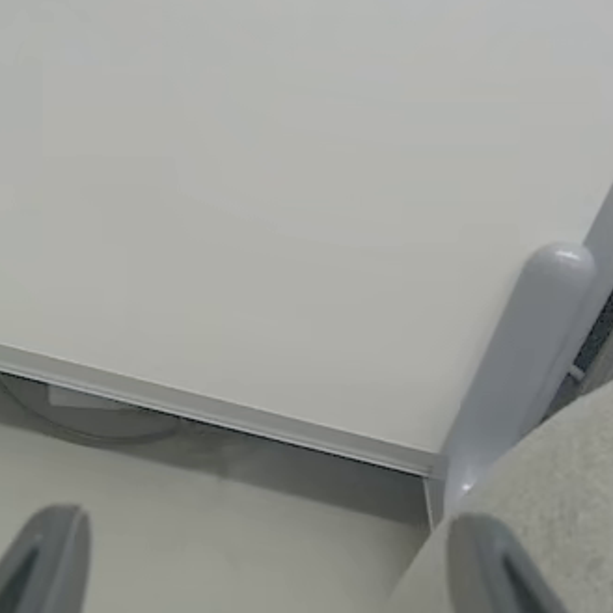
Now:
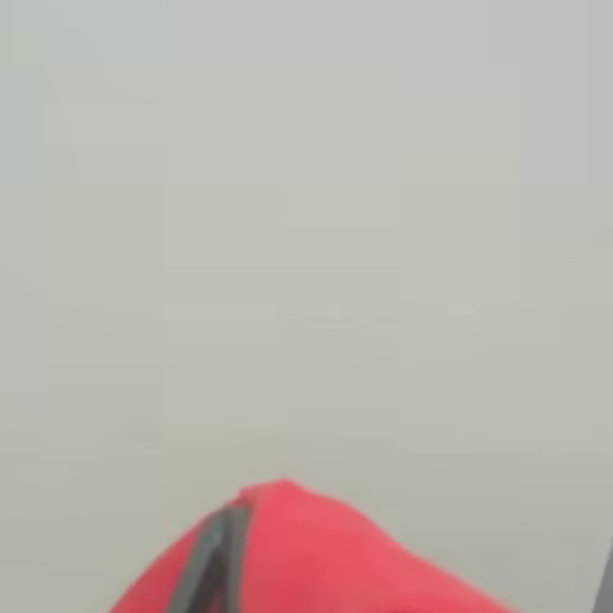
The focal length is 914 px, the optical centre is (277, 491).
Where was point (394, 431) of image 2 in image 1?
out of view
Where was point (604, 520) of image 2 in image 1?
out of view
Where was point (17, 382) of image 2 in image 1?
out of view
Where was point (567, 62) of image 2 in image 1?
out of view
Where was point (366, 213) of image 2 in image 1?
out of view
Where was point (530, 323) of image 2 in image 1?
out of view
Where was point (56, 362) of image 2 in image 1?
out of view
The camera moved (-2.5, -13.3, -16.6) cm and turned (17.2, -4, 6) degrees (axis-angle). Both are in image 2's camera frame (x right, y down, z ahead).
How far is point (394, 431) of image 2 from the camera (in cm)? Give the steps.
Match in image 1: out of view, so can't triangulate
Estimated depth ~ 63.0 cm
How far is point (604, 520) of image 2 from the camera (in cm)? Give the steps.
Match in image 1: out of view, so can't triangulate
Estimated depth ~ 64.2 cm
